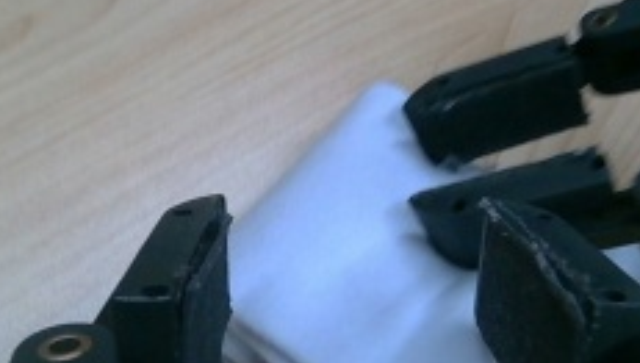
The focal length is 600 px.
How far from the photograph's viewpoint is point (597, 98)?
237 millimetres

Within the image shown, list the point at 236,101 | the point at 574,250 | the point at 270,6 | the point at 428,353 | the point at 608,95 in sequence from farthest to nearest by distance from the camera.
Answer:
the point at 270,6
the point at 236,101
the point at 608,95
the point at 428,353
the point at 574,250

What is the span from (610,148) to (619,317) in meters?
0.174

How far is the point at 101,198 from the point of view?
0.540 ft

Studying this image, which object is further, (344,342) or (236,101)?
(236,101)

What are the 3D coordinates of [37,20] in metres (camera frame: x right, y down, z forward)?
(-0.093, -0.053, 0.196)

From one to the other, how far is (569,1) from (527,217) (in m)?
0.212

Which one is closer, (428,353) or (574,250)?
(574,250)

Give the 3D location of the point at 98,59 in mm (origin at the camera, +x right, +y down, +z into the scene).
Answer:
(-72, -39, 193)

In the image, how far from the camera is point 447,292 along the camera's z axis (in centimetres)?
12.6

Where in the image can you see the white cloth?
(333, 281)

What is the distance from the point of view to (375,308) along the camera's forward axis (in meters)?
0.127

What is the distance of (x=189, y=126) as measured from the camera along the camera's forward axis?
186 mm

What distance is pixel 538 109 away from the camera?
0.150 m

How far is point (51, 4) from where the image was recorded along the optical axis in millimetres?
202

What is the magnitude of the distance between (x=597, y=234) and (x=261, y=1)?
15.2 cm

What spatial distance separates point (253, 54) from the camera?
21.0 centimetres

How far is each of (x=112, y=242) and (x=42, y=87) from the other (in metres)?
0.059
